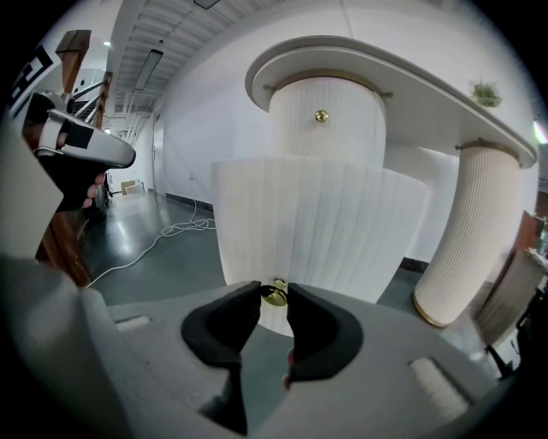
Operator: Can you measure the spot at pixel x=313, y=126 to the spot at pixel x=195, y=189 (millimetres)? Format: JSON
Robot: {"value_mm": 1694}
Operator: Find the distance between the spot at pixel x=338, y=128 and the camera. Measure in millimetres. Format: JSON
Robot: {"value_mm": 220}
Operator: Quick check: how far is the spot at pixel x=324, y=104 from the spot at pixel x=174, y=243 (millimetres)? Format: JSON
Robot: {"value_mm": 1097}
